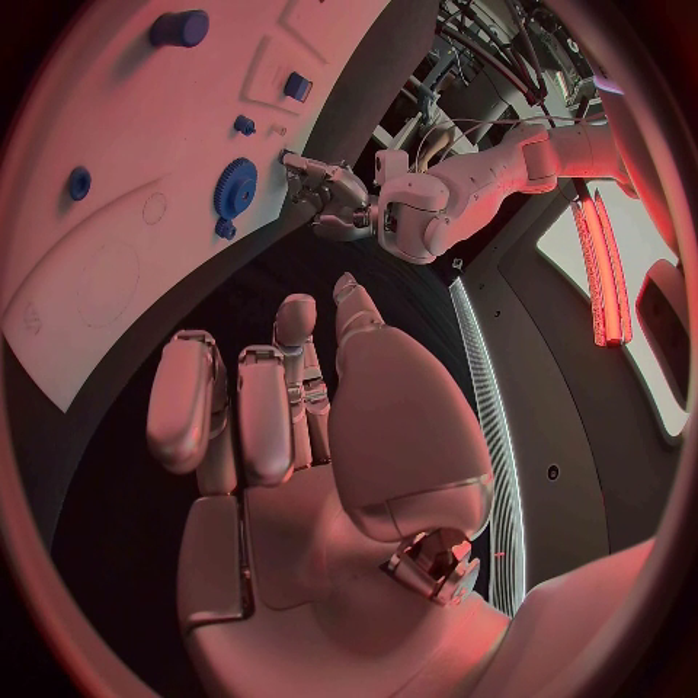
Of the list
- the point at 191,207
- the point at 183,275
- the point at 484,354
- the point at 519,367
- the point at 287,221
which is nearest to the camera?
the point at 191,207

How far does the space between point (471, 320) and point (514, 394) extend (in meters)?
1.023

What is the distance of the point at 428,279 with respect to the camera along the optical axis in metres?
2.232

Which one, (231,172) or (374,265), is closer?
(231,172)

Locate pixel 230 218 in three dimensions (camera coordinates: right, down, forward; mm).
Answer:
(-134, -124, 192)

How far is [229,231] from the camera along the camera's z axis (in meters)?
0.197

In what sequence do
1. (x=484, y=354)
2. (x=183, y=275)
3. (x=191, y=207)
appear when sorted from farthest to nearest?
(x=484, y=354) > (x=183, y=275) > (x=191, y=207)

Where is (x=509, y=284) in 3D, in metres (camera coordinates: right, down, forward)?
(1.898, -0.586, 1.718)

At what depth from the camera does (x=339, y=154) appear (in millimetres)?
407

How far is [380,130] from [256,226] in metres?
1.582

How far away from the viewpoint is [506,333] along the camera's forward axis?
151.1 centimetres

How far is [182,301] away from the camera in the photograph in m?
0.213

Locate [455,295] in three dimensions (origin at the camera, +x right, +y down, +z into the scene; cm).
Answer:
(162.4, -60.6, 252.2)

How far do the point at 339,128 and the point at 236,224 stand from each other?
0.276 meters

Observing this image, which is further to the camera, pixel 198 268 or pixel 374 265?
pixel 374 265

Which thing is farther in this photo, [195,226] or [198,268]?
[198,268]

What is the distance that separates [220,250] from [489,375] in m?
1.963

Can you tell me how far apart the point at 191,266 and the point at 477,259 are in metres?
3.382

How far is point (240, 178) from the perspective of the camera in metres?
0.163

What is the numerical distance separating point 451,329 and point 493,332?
0.462 metres

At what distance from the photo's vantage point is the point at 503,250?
2.018 metres

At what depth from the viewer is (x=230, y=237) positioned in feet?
0.671

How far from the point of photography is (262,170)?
0.206 metres
